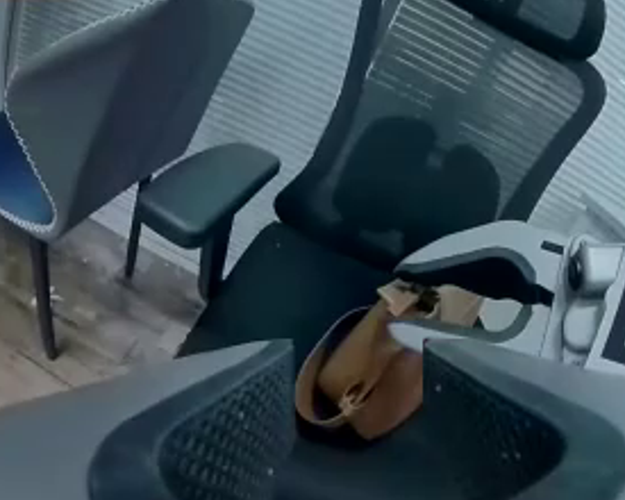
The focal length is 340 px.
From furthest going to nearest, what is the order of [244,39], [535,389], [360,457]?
[244,39] → [360,457] → [535,389]

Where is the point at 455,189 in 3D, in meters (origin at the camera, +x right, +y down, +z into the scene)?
(0.270, -0.108, 0.605)

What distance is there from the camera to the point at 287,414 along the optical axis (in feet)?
0.379

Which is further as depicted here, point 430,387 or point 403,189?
point 403,189

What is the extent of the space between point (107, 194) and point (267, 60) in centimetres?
45.6

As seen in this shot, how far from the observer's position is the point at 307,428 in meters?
0.396

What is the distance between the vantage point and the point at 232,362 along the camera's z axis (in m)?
0.107

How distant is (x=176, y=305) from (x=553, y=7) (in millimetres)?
1173

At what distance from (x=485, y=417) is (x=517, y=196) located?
63.8 cm

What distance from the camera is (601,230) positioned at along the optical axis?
0.646 m

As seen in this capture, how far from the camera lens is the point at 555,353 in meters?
0.151

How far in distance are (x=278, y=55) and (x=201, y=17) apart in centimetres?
36.8

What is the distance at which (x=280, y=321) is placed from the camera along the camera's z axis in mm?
491

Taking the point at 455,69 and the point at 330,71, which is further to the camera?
the point at 330,71

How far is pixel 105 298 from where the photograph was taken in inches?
35.94

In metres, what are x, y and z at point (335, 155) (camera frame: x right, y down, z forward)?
(0.039, -0.169, 0.602)

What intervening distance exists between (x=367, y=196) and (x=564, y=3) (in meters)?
0.550

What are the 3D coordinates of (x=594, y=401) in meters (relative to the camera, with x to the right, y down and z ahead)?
(0.063, 0.039, 0.063)

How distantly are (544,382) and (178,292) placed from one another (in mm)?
1060

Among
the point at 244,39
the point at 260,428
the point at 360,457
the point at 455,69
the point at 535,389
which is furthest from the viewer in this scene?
the point at 244,39

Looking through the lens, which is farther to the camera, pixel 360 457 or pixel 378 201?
pixel 378 201

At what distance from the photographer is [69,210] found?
0.449 meters

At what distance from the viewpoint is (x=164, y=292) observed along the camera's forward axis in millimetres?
1010
